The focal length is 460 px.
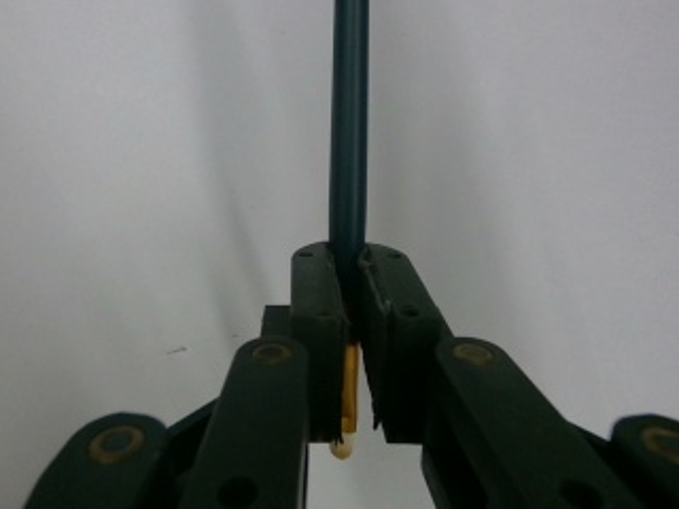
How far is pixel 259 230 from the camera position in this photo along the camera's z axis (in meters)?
0.147

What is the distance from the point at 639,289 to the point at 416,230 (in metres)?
0.093

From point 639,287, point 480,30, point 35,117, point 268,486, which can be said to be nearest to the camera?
point 268,486

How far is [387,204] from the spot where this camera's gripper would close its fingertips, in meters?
0.051

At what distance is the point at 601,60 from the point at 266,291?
142mm

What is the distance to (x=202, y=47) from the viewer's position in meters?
0.137

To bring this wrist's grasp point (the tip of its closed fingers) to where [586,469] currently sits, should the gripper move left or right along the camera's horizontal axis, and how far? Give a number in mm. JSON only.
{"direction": "right", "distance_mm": 25}

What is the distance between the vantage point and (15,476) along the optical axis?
138 mm

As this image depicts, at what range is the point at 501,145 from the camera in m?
0.163

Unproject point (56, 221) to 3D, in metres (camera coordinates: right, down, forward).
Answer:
(-0.085, -0.010, 0.133)

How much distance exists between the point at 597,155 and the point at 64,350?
193 mm

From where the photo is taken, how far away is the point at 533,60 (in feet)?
0.532

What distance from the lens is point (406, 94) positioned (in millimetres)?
153

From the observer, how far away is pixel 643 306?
0.184m

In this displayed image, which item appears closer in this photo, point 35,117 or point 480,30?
point 35,117

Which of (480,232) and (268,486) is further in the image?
(480,232)

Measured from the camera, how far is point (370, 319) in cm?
8.2

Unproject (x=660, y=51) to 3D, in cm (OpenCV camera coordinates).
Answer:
(11.5, -7.3, 17.3)

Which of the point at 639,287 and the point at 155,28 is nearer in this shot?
the point at 155,28

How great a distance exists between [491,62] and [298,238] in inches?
3.47

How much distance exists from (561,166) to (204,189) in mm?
124

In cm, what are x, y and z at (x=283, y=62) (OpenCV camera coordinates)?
(-1.8, -6.0, 14.3)

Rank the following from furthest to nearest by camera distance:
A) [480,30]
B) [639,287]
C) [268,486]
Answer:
[639,287], [480,30], [268,486]

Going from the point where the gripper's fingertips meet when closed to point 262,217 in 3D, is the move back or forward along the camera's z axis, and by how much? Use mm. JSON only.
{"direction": "forward", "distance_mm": 34}

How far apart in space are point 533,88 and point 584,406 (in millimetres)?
121

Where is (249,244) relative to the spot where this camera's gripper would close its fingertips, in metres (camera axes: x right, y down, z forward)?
(-0.030, -0.009, 0.034)

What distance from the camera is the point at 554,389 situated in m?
0.179
